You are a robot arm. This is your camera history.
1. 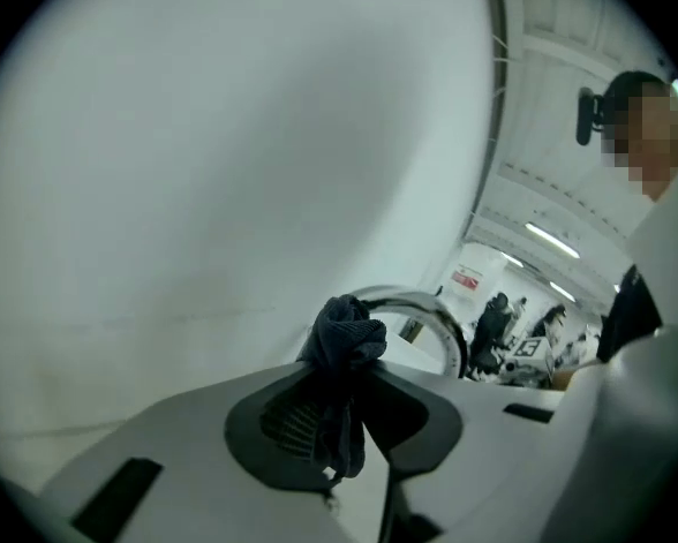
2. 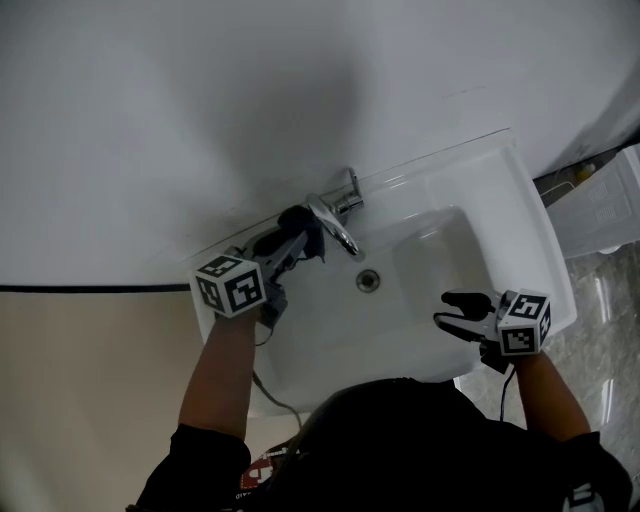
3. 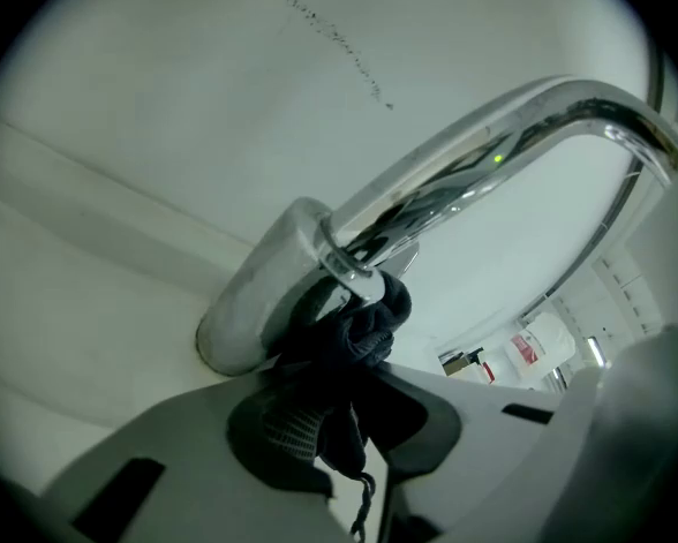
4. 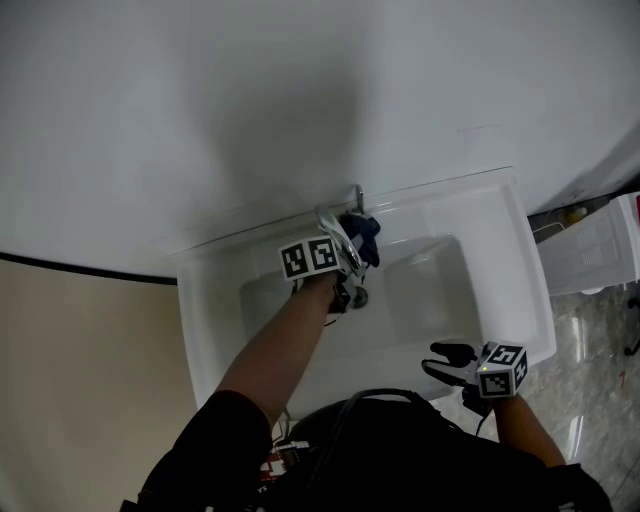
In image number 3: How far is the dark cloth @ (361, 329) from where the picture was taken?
It's 89 mm away.

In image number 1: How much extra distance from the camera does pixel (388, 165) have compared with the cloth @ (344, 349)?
Depth difference is 151 mm.

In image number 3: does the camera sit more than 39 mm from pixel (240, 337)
yep

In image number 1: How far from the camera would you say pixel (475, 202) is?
That's 2983 mm.

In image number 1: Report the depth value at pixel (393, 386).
Pixel (393, 386) sits about 64 mm away.

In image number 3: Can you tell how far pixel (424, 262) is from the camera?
The camera is 198 mm from pixel (424, 262).

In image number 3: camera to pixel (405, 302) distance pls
Somewhere near 101 mm.

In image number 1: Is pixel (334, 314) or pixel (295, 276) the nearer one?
Pixel (334, 314) is nearer the lens.

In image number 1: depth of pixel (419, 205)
Close to 428 mm.

